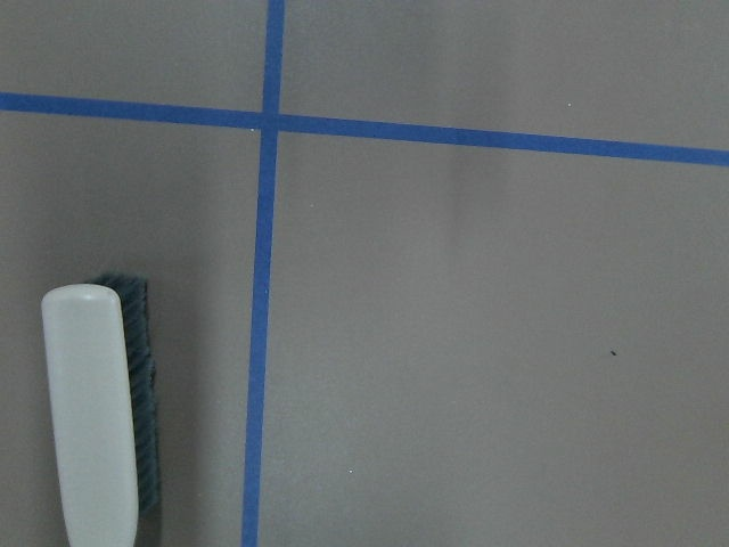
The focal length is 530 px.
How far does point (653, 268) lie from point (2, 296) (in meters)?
0.409

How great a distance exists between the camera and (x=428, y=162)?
1.083 ft

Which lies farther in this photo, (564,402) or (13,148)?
(564,402)

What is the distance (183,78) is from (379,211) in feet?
0.461

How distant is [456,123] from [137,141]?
19.3 centimetres

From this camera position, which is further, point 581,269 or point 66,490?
point 581,269

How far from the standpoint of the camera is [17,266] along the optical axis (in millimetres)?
310

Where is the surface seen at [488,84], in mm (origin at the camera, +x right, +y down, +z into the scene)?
(77, -117, 330)

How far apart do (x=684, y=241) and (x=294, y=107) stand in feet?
0.885

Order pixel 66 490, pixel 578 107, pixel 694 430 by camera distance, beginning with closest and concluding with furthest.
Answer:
pixel 66 490 < pixel 578 107 < pixel 694 430

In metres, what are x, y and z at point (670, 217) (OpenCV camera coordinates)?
(0.202, -0.036, 0.349)

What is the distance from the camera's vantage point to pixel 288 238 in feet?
1.066

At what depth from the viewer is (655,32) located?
1.112 ft

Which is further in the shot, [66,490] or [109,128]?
[109,128]

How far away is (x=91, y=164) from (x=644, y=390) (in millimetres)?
381

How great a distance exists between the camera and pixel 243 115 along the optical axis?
31.6 centimetres

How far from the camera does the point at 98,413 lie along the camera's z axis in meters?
0.268

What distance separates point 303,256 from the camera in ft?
1.072

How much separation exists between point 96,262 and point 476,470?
27.3cm

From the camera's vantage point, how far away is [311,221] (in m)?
0.325

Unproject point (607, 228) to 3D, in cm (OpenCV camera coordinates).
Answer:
(15.9, -2.8, 34.5)

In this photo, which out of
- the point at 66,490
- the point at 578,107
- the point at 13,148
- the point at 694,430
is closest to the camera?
the point at 66,490

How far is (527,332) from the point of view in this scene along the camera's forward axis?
1.133ft
